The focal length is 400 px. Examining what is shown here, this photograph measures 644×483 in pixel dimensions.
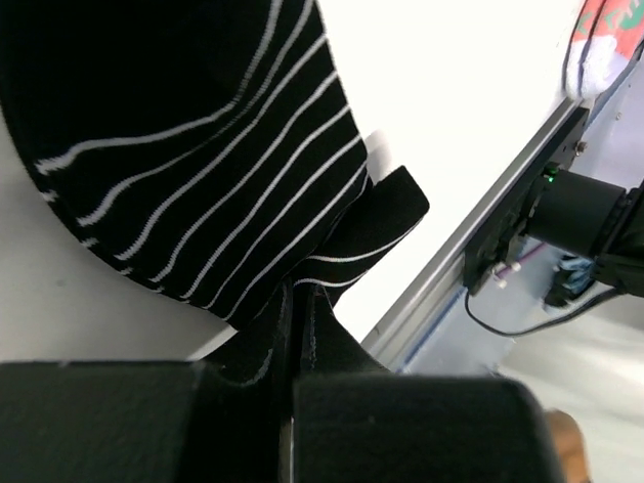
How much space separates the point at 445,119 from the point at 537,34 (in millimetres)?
98

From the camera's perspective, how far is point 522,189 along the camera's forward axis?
1.038ft

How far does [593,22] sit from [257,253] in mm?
295

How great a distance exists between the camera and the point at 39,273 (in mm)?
88

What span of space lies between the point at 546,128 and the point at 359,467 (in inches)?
14.51

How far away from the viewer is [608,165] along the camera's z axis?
0.592 m

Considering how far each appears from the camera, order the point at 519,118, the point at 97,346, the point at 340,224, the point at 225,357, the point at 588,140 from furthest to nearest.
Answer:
the point at 588,140 → the point at 519,118 → the point at 340,224 → the point at 97,346 → the point at 225,357

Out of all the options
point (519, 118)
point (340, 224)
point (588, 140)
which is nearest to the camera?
point (340, 224)

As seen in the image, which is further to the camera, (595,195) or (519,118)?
(595,195)

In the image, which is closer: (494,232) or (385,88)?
(385,88)

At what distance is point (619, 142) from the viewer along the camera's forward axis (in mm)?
559

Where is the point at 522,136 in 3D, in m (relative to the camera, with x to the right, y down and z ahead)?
(0.148, -0.077, 0.295)

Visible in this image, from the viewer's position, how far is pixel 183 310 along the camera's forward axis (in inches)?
4.91

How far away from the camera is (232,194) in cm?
11.3

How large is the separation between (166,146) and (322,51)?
5.3 cm

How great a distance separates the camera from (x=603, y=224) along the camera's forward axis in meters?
0.301

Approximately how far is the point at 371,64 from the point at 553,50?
19.9 centimetres

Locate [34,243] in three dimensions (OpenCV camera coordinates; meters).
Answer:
(-0.062, 0.000, 0.085)

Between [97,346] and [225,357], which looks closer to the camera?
[225,357]

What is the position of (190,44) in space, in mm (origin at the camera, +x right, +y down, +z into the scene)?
(-27, -41, 83)

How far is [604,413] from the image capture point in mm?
952

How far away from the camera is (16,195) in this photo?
0.079m

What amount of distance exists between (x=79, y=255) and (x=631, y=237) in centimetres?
32.8
